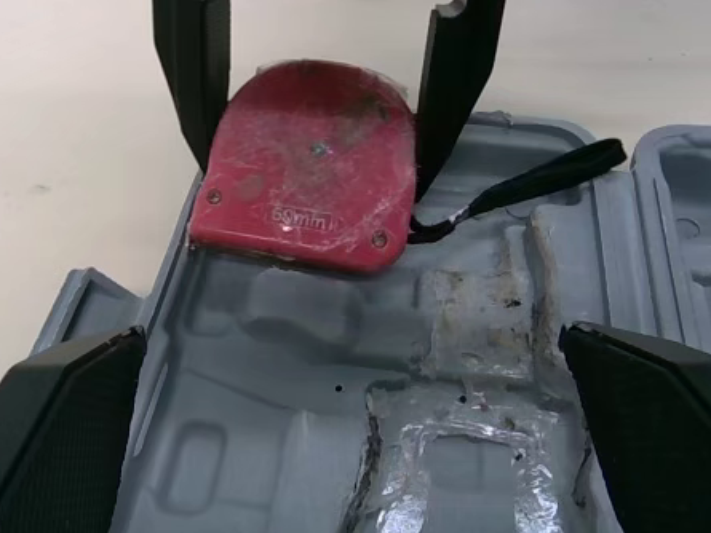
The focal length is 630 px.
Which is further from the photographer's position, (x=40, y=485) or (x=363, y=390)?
(x=363, y=390)

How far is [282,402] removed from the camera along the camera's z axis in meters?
0.16

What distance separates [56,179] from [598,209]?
0.642 ft

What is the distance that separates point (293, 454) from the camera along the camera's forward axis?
0.485 feet

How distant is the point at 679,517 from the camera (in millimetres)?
72

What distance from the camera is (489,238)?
193 millimetres

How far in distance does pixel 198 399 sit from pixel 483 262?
0.09m

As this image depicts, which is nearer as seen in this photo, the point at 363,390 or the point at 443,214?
the point at 363,390

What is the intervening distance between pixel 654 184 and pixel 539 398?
0.240ft

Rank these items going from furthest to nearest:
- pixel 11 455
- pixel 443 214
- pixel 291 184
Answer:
pixel 443 214 → pixel 291 184 → pixel 11 455

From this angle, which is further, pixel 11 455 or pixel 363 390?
pixel 363 390

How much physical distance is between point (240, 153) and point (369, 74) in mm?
42

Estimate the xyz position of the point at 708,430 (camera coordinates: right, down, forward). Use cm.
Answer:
(3.7, 1.7, 6.8)

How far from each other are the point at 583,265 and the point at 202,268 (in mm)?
107

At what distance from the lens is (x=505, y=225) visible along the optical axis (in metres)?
0.20

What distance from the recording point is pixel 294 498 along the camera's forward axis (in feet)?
0.46

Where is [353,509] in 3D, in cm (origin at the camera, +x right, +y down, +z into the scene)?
(-0.1, 5.6, 14.1)

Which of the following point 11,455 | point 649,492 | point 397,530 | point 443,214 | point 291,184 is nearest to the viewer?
point 11,455

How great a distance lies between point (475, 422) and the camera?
0.510ft

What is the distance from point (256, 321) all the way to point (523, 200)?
0.288ft

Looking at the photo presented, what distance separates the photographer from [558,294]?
167mm

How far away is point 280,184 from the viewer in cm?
16.6

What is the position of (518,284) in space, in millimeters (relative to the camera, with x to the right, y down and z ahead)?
(45, 6, 181)
